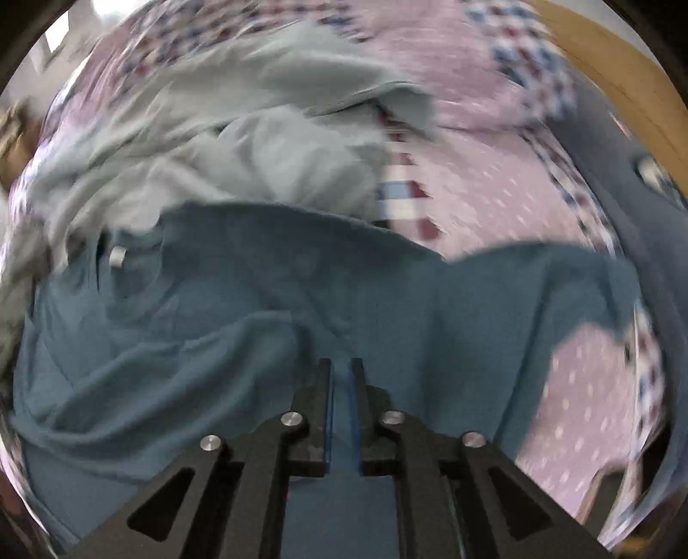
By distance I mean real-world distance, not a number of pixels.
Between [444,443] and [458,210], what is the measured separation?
23.2 centimetres

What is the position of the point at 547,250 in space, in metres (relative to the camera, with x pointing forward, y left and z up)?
(0.199, -0.204, 0.048)

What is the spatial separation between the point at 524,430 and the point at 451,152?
0.315 meters

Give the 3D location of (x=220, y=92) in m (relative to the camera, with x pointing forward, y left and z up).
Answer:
(0.309, 0.199, 0.346)

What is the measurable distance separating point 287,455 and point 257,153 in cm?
28.5

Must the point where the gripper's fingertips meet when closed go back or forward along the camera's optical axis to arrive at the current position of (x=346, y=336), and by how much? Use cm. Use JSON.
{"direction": "forward", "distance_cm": 5.0}

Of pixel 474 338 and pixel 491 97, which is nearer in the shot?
pixel 474 338

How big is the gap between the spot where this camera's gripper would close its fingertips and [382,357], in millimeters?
46

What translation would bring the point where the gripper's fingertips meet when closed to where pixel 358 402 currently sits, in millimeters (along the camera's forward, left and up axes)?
(-41, -6, 0)

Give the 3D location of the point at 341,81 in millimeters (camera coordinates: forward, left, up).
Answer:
(256, -3, 279)

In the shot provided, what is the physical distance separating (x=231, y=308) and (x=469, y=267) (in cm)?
20.0

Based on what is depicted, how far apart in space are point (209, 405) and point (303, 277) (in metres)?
0.118

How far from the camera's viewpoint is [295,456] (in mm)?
66

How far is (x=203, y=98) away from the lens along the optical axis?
0.308 metres

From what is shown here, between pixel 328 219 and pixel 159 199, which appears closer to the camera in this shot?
pixel 328 219

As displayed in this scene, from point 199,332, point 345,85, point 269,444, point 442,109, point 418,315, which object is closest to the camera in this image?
point 269,444

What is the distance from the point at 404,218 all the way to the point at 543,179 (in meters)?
0.258

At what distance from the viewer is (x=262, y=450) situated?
6.3 centimetres

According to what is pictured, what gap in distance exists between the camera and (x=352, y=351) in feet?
0.575

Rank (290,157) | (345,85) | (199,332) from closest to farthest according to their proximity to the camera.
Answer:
(199,332) → (290,157) → (345,85)

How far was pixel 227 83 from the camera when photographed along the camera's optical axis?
0.995 ft

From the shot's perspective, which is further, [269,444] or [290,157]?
[290,157]

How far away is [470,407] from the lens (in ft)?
0.503

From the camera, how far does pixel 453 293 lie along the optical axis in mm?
198

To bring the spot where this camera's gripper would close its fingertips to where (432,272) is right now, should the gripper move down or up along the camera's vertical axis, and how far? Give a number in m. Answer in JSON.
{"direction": "up", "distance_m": 0.053}

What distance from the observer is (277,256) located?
0.621 feet

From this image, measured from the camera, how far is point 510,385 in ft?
0.487
